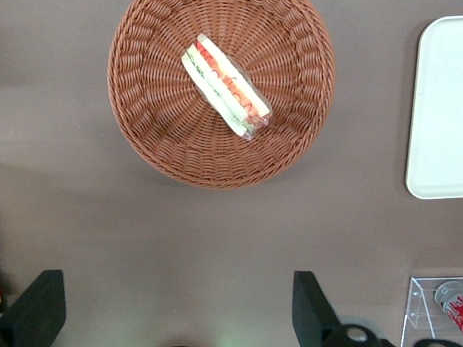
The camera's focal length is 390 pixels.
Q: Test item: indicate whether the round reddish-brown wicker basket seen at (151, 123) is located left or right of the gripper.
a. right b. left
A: b. left
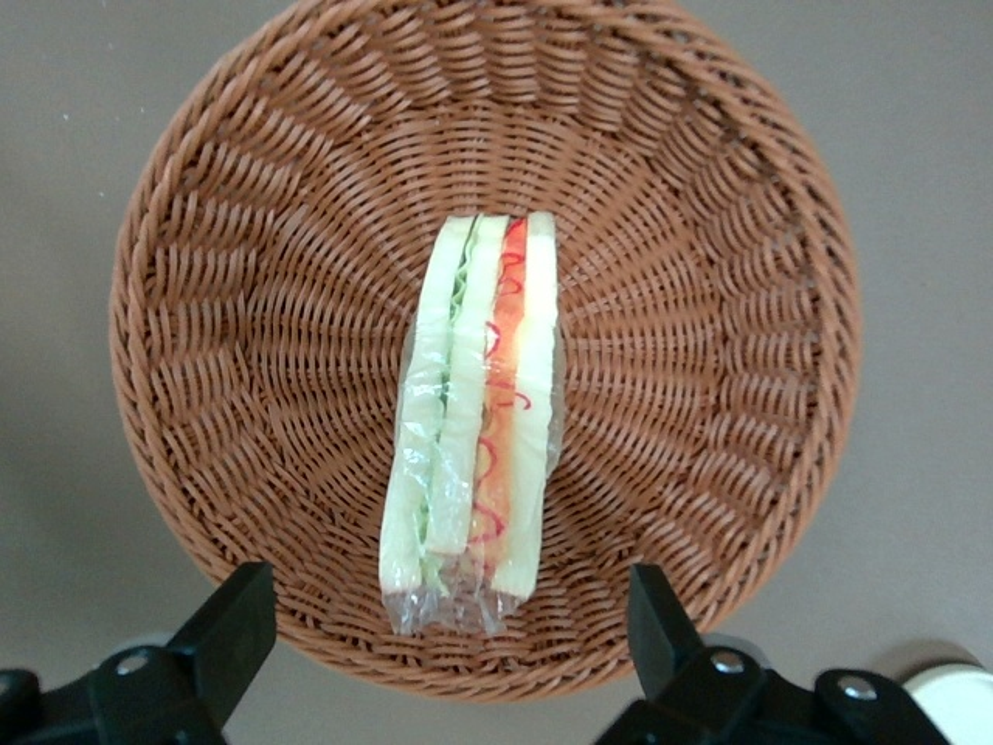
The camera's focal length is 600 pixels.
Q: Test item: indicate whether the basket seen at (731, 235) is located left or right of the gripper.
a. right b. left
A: a. right
